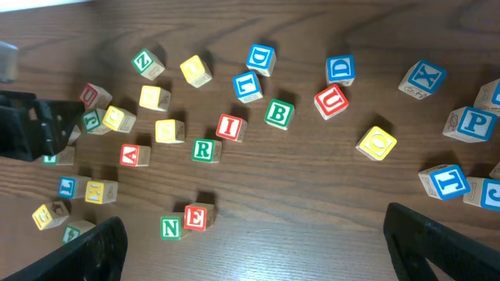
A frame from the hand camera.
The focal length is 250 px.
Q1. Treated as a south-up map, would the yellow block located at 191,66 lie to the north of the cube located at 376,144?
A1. no

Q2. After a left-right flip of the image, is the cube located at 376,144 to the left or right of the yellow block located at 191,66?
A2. left

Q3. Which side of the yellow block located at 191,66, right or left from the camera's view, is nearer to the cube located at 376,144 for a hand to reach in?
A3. right

